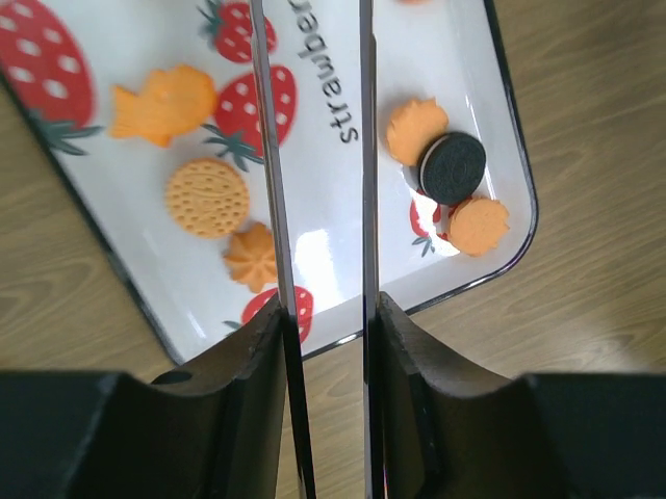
[request] If the orange cookie seen at (206,191) were slid right in the camera's view with the gripper held still, would the two get closer?
[reply] Yes.
[request] Which way, left or right in the camera view, would the black cookie seen at (452,166) need to slide to close the horizontal gap with the orange cookie seen at (206,191)?
[reply] Left.
[request] If I push the black cookie seen at (452,166) from its right side, will it move toward the centre or away from the centre of the photo?
[reply] Toward the centre.
